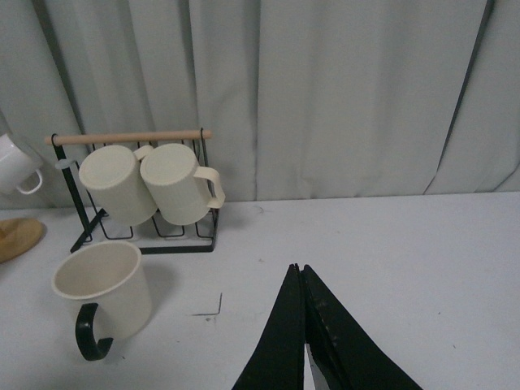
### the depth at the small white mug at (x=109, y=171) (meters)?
Its depth is about 0.416 meters.

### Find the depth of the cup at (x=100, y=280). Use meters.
Estimated at 0.414 meters.

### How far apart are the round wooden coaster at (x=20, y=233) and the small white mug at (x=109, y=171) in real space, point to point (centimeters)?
They're about 27.0 centimeters apart.

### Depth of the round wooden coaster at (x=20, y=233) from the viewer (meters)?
The depth is 0.549 meters.

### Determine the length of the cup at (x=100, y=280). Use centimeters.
I'd guess 11.7 centimeters.

